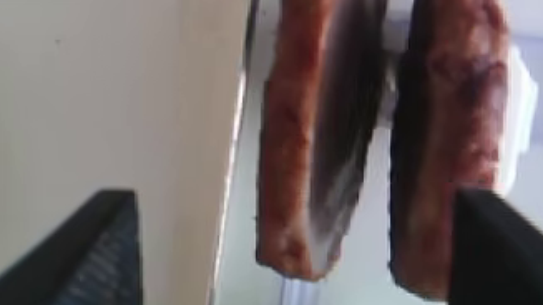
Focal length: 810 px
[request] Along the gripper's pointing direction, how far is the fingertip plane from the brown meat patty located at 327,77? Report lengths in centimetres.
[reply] Roughly 5.7cm
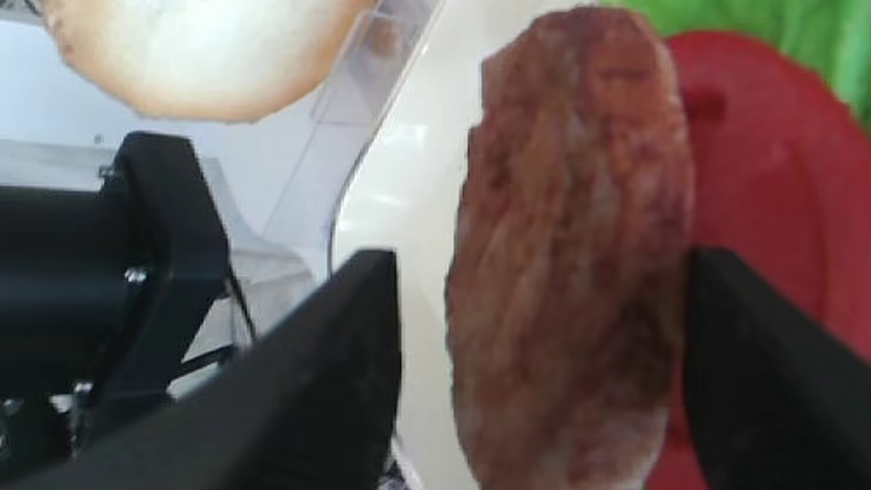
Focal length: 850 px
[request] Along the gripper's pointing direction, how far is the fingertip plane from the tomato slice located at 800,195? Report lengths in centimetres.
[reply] Roughly 2.1cm
